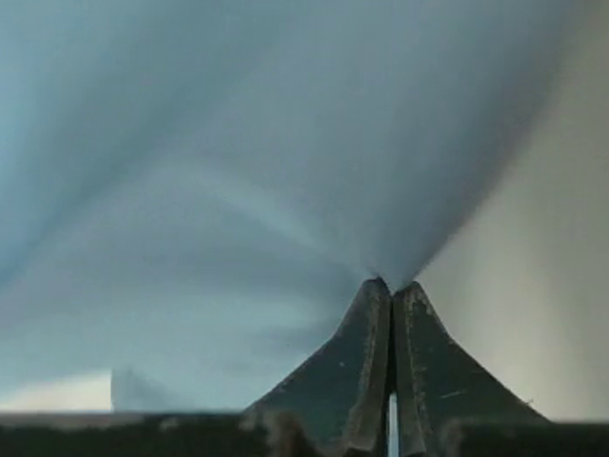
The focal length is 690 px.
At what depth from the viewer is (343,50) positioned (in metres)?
0.265

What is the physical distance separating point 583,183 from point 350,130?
98mm

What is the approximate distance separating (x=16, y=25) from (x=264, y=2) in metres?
0.102

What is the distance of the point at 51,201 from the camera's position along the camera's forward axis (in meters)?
0.298

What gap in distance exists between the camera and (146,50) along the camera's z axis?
27.6 centimetres

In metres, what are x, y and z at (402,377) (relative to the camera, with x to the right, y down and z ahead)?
(0.013, 0.020, 0.093)

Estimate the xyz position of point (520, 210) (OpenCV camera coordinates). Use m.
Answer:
(0.094, -0.008, 0.291)

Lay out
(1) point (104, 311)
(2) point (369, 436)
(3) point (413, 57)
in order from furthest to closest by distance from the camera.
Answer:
(1) point (104, 311) → (3) point (413, 57) → (2) point (369, 436)

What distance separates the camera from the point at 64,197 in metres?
0.297

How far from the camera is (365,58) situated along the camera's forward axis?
26.4cm

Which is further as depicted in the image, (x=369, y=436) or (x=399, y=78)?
(x=399, y=78)

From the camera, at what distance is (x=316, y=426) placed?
7.4 centimetres

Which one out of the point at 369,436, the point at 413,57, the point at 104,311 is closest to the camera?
the point at 369,436

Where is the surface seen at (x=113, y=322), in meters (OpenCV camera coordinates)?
(-0.079, 0.039, 0.303)

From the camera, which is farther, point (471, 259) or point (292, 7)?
point (471, 259)

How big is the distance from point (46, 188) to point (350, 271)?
0.424ft

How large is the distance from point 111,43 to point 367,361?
220mm

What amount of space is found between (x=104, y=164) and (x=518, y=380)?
8.04 inches

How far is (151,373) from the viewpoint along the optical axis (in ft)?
0.993

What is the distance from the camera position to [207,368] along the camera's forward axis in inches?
11.76

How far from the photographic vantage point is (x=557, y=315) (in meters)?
0.289

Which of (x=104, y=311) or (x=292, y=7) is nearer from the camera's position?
(x=292, y=7)

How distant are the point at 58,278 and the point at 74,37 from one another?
0.099 m
